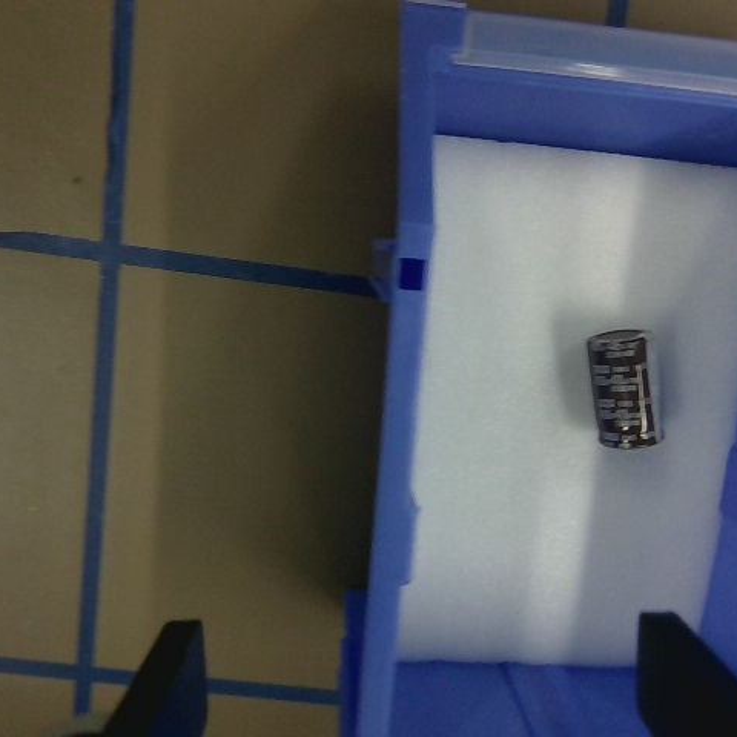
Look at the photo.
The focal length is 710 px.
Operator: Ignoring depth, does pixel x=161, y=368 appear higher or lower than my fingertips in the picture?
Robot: higher
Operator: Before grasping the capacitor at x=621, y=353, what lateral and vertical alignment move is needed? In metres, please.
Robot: right: 0.115m, up: 0.048m
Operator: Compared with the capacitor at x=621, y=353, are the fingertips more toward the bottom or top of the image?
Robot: bottom
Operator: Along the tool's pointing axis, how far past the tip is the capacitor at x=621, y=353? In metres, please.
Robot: 0.195m
